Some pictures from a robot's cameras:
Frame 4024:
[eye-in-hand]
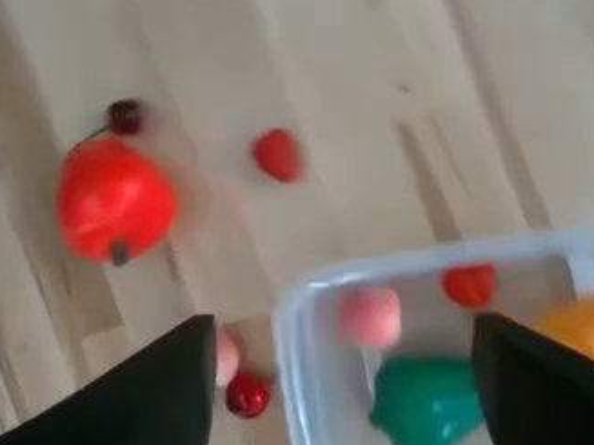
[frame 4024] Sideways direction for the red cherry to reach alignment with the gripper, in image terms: right.
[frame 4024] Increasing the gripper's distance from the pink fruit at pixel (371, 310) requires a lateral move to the left.
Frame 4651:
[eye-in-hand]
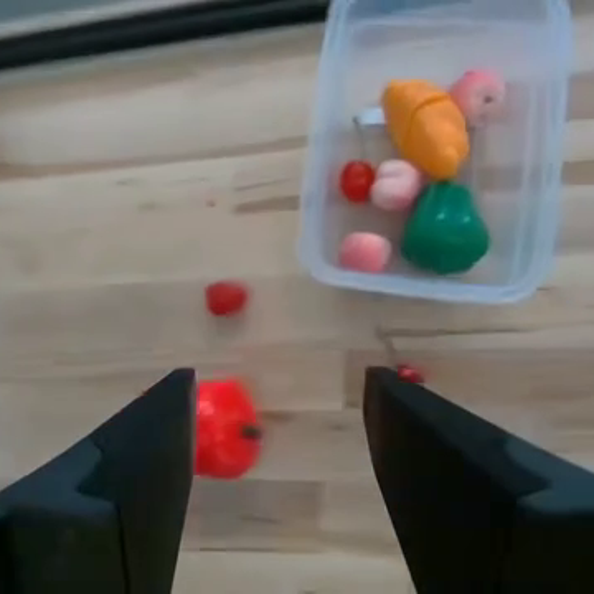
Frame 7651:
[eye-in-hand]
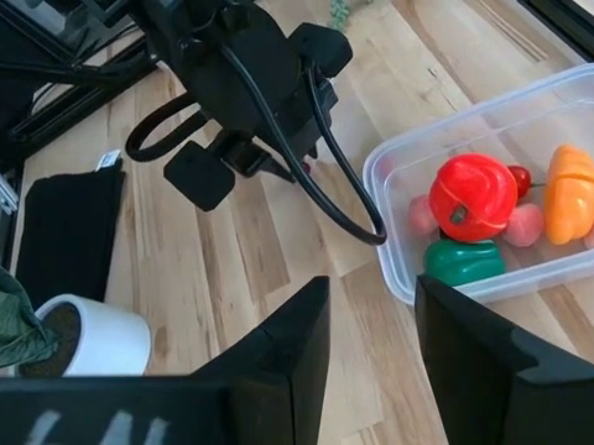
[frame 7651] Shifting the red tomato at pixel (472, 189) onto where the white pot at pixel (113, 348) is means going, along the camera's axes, 0.296 m left, 0.137 m down and 0.106 m forward.
